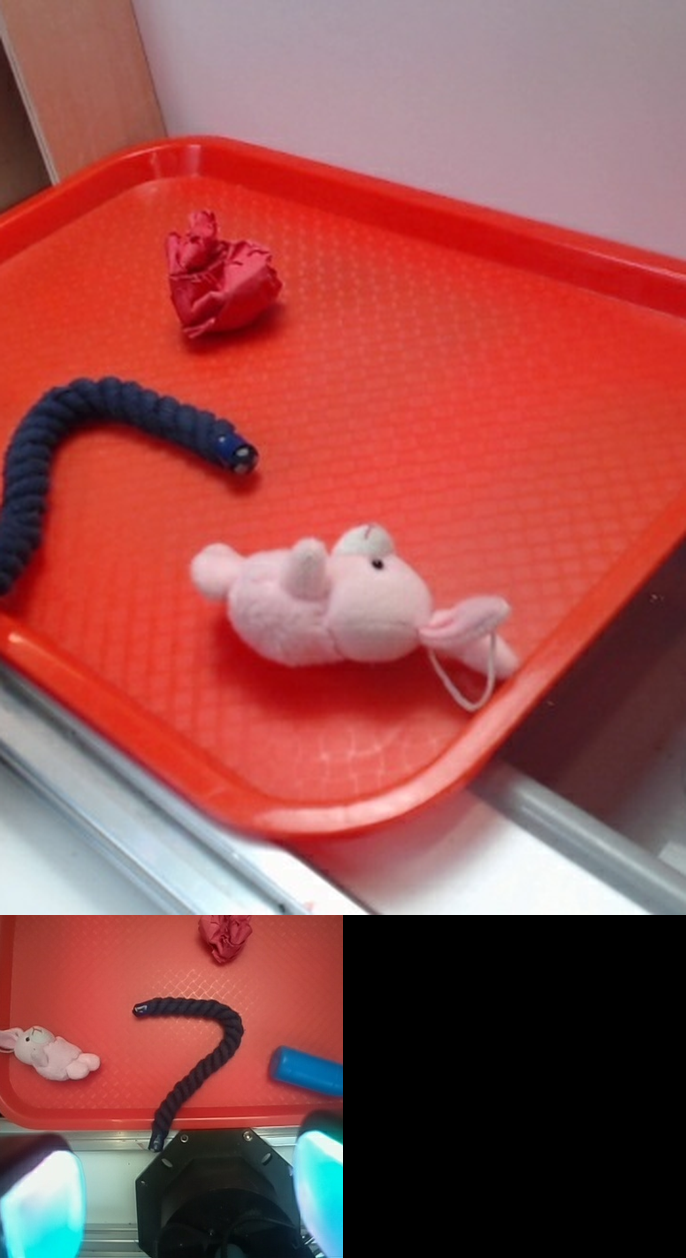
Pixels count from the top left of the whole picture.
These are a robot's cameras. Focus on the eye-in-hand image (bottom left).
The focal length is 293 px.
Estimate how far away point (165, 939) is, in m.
0.30
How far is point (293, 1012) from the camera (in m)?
0.30
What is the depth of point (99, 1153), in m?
0.28
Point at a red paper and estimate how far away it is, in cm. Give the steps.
Location: (226, 932)
Opposite edges: (203, 939), (251, 931)
Size in the image = √((251 − 203)² + (939 − 931)²) = 49 px
Real size ≈ 4.8 cm
Distance = focal length × real size / size in the image = 293 × 4.8 / 49 = 28.7 cm
